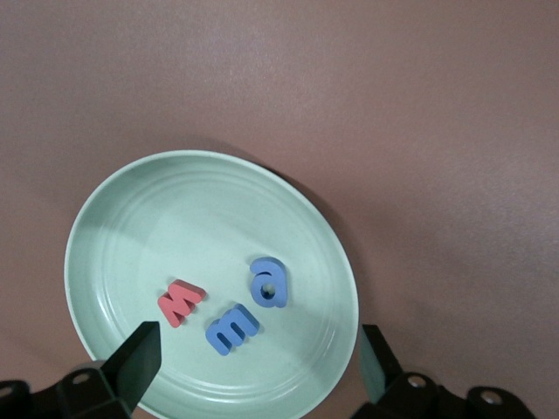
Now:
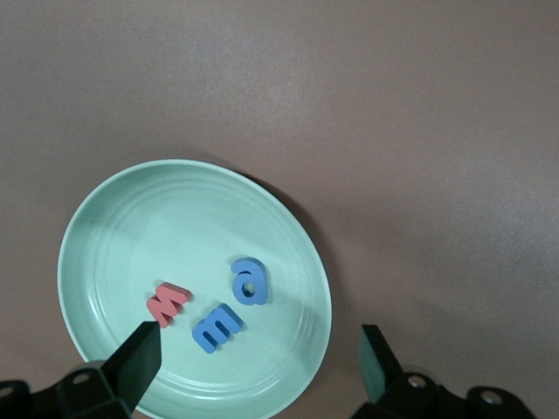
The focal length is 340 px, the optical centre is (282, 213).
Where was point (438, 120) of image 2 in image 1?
[484, 115]
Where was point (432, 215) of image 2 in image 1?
[470, 218]
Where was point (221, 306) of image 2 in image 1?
[237, 307]
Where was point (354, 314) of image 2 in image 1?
[380, 319]
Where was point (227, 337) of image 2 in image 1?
[242, 339]
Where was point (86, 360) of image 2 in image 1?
[94, 358]
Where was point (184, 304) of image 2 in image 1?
[198, 303]
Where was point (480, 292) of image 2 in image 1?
[516, 302]
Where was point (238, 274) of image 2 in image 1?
[258, 274]
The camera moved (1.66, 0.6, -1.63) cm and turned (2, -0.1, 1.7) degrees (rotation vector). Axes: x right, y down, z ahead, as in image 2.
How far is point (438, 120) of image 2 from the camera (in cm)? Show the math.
In image 1: (484, 115)
Lens distortion: small
Without the rotation = (484, 115) rotated by (-2, 0.1, -1.7) degrees = (480, 122)
Disparity in x = 480 - 438 = 42 px
Pixels from centre = 480 - 282 = 198 px
Depth = (focal length · move right - pixels from centre · move ahead) / disparity = (340 · 1.66 - 198 · (-1.63)) / 42 = (564.4 - (-322.74)) / 42 = 887.14 / 42 = 21.1 cm
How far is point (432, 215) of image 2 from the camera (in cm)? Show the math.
In image 1: (470, 218)
Lens distortion: small
Without the rotation = (470, 218) rotated by (-2, 0.1, -1.7) degrees = (471, 224)
Disparity in x = 471 - 432 = 39 px
Pixels from centre = 471 - 282 = 189 px
Depth = (focal length · move right - pixels from centre · move ahead) / disparity = (340 · 1.66 - 189 · (-1.63)) / 39 = (564.4 - (-308.07)) / 39 = 872.47 / 39 = 22.4 cm
